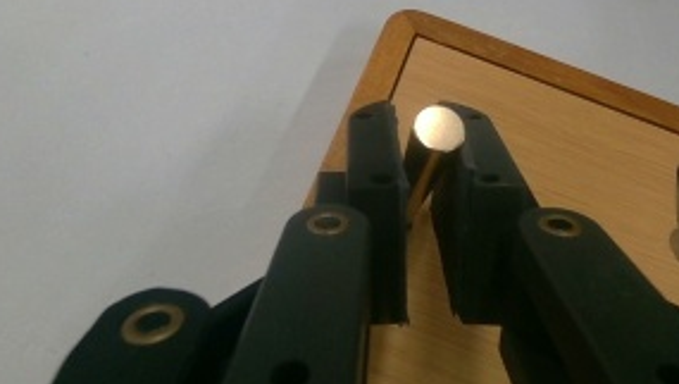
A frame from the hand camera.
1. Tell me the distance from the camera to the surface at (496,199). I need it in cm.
around 7.7 centimeters
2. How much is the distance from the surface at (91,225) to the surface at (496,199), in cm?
around 9.1 centimeters
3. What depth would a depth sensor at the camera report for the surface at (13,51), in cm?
around 13.4 centimeters
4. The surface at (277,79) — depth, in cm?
around 14.7 centimeters
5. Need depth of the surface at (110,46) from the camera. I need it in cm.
around 14.1 centimeters
